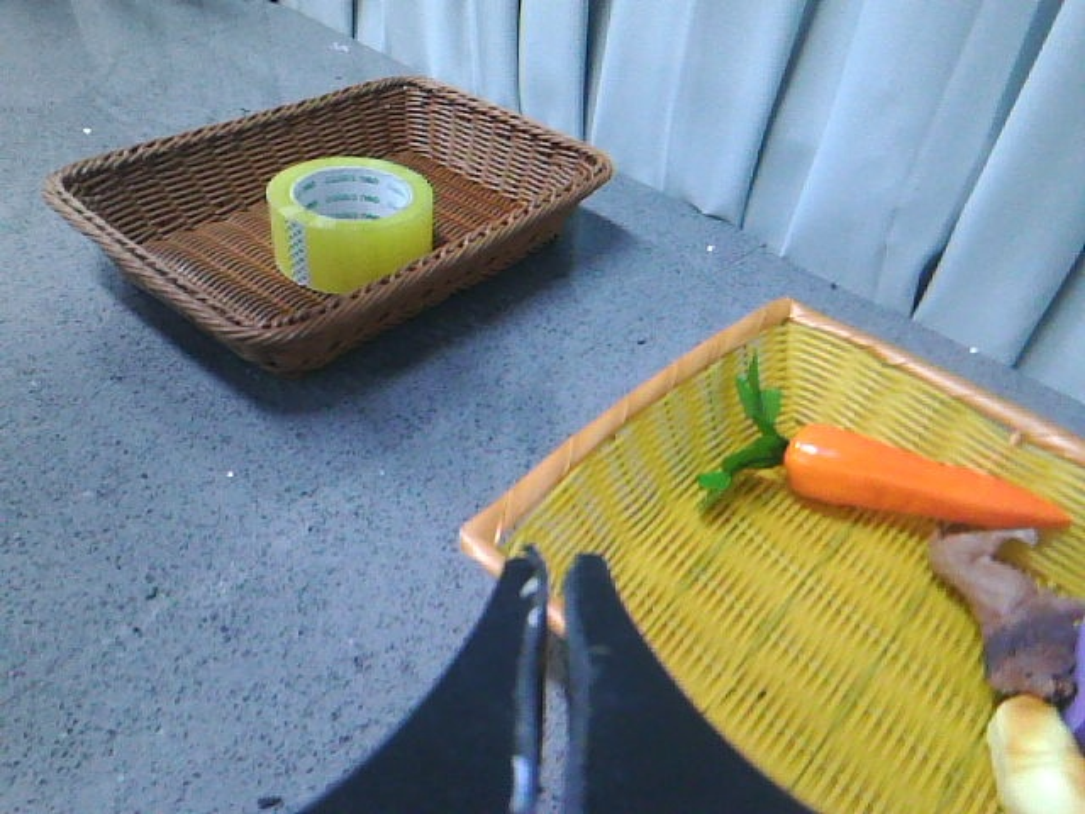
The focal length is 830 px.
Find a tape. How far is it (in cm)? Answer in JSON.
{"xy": [348, 224], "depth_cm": 53.1}
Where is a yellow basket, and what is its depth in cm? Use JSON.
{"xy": [801, 618], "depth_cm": 40.5}
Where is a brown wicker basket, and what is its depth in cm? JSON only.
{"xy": [175, 207], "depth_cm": 59.6}
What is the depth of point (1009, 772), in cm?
33.5
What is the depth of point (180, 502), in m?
0.428
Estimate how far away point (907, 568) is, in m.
0.436
